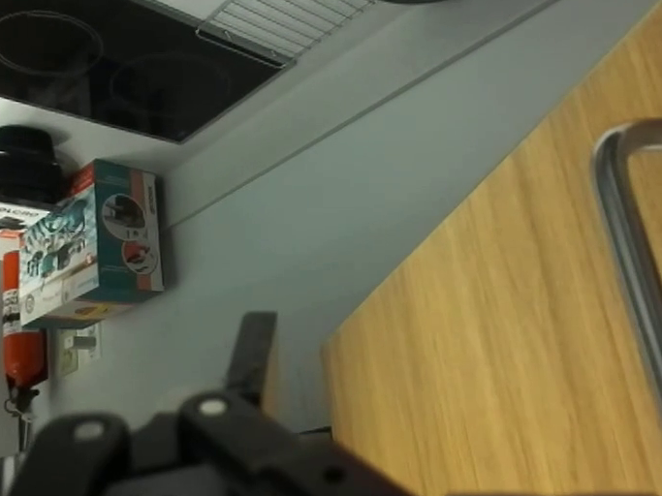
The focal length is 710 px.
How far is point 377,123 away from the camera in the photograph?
1.03 metres

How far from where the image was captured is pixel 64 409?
1.52m

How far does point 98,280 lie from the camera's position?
1187mm

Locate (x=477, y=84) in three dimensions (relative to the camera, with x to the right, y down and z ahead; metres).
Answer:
(0.189, -0.211, 0.921)

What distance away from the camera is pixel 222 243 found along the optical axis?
1.23 meters

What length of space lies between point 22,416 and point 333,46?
3.542 ft

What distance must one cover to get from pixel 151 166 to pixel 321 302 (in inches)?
18.46

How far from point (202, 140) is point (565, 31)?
650mm

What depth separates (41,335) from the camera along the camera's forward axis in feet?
5.16

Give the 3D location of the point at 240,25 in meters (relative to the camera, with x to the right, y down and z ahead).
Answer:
(-0.123, -0.304, 0.970)

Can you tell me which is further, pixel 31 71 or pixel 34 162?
pixel 34 162

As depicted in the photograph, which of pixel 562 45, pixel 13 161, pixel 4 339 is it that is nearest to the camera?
pixel 562 45

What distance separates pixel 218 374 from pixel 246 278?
17.3 centimetres

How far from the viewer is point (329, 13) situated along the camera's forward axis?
97.7cm

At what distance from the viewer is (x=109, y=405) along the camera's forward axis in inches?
55.62

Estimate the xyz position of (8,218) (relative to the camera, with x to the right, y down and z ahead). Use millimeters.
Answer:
(-591, -54, 1297)

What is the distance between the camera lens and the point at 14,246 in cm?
143.7

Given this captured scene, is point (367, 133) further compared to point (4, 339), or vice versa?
point (4, 339)

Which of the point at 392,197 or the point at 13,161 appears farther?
the point at 13,161

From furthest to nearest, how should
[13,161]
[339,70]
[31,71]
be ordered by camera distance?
[13,161]
[339,70]
[31,71]

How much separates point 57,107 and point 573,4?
2.447ft

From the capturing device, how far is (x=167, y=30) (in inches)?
37.62

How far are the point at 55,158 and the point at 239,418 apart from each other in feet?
3.90
